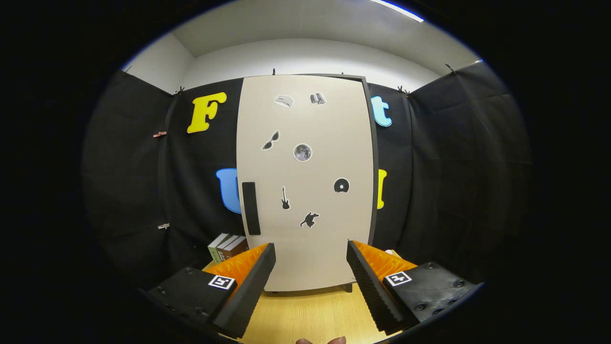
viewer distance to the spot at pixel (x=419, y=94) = 85.1 centimetres
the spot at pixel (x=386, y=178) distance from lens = 108.0 centimetres
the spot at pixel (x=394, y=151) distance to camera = 106.1 centimetres
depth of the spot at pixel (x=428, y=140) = 89.2 centimetres
